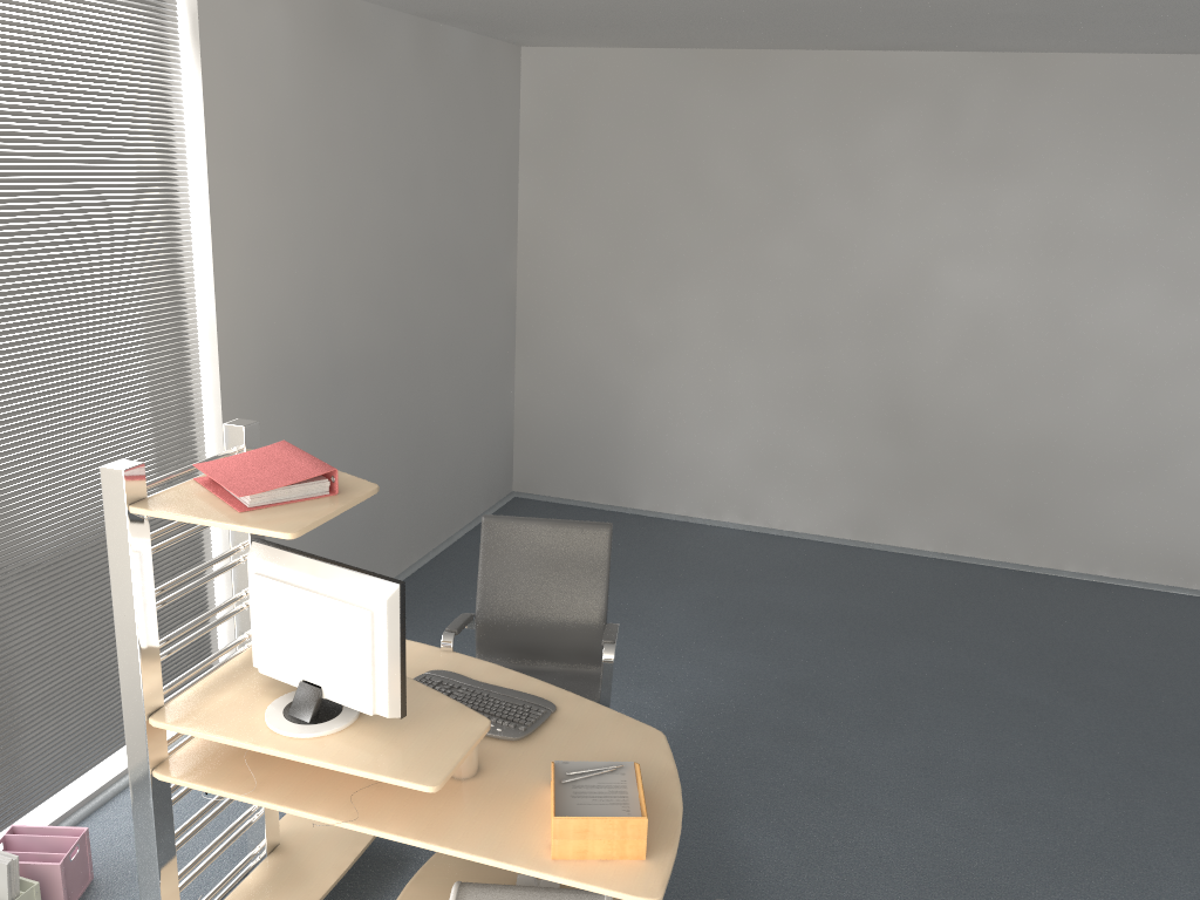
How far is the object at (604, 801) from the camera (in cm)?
260.3
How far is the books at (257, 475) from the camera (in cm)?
271.8
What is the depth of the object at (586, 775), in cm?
267.9
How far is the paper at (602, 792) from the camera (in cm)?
260.9
